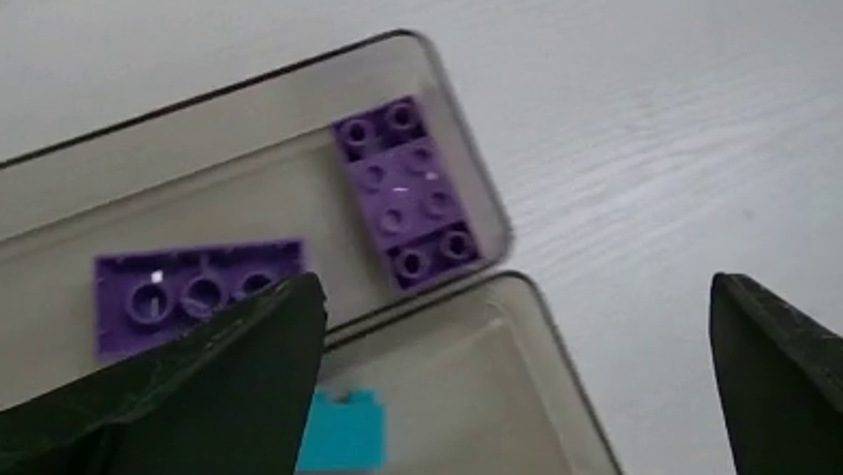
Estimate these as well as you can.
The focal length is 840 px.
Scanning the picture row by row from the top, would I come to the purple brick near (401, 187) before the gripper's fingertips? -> Yes.
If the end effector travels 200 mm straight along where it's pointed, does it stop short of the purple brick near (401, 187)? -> No.
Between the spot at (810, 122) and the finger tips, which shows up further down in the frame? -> The finger tips.
